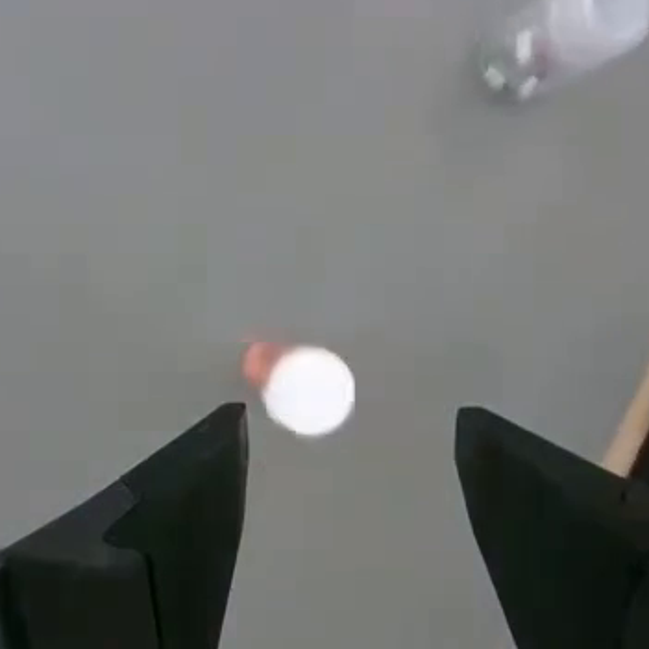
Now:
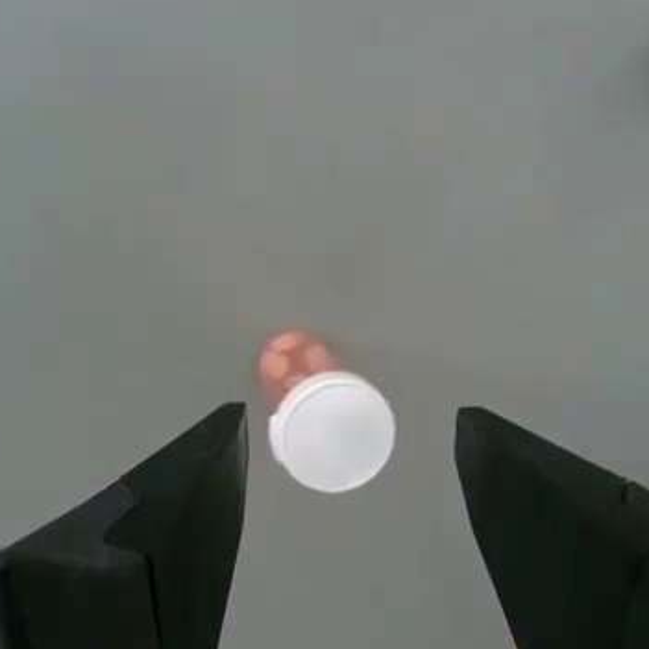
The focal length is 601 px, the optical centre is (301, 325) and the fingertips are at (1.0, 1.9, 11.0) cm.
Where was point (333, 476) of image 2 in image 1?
[313, 421]
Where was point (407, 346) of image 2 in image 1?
[351, 327]
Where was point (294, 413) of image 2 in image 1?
[275, 381]
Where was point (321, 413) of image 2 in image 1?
[294, 378]
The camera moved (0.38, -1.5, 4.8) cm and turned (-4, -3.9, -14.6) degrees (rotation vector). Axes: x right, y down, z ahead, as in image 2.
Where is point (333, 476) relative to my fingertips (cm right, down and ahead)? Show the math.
Same point in image 1: (313, 421)
Lens distortion: small
Without the rotation = (313, 421) rotated by (4, 3.9, 14.6) degrees = (334, 384)
Parallax in y = 384 - 476 = -92 px
Pixels from centre = 384 - 325 = 59 px
Depth = (focal length * move down - pixels from centre * move ahead) / parallax = (601 * (-1.5) - 59 * 4.8) / (-92) = (-901.5 - 283.2) / (-92) = -1184.7 / (-92) = 12.9 cm
Right of the camera = (x - centre x) * depth / focal length = (333 - 301) * 12.9 / 601 = 0.7 cm
Down from the camera = (y - centre y) * depth / focal length = (476 - 325) * 12.9 / 601 = 3.2 cm
Offset = (right, down, depth) - fingertips = (0.7, 3.2, 12.9) - (1.0, 1.9, 11.0) = (-0.3, 1.3, 1.9) cm
Is that point where the fingertips would close? no
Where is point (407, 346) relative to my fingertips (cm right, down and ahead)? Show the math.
Same point in image 1: (351, 327)
Lens distortion: small
Without the rotation = (351, 327) rotated by (4, 3.9, 14.6) degrees = (395, 303)
Parallax in y = 303 - 346 = -43 px
Pixels from centre = 303 - 325 = -22 px
Depth = (focal length * move down - pixels from centre * move ahead) / parallax = (601 * (-1.5) - (-22) * 4.8) / (-43) = (-901.5 - (-105.6)) / (-43) = -795.9 / (-43) = 18.5 cm
Right of the camera = (x - centre x) * depth / focal length = (407 - 301) * 18.5 / 601 = 3.3 cm
Down from the camera = (y - centre y) * depth / focal length = (346 - 325) * 18.5 / 601 = 0.6 cm
Offset = (right, down, depth) - fingertips = (3.3, 0.6, 18.5) - (1.0, 1.9, 11.0) = (2.3, -1.3, 7.5) cm
Is that point where the fingertips would close? no
